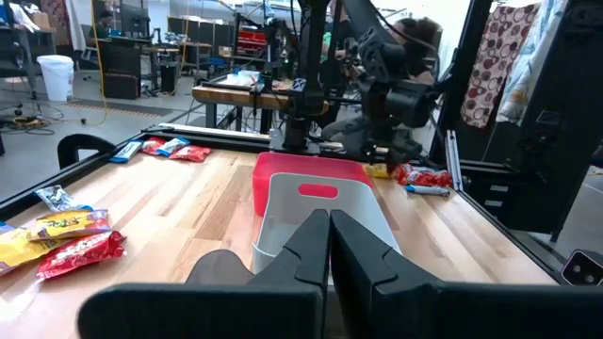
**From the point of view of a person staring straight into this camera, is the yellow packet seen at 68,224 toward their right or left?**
right

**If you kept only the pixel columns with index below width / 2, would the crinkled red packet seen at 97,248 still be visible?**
yes

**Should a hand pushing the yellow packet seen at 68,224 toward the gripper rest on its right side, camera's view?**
no

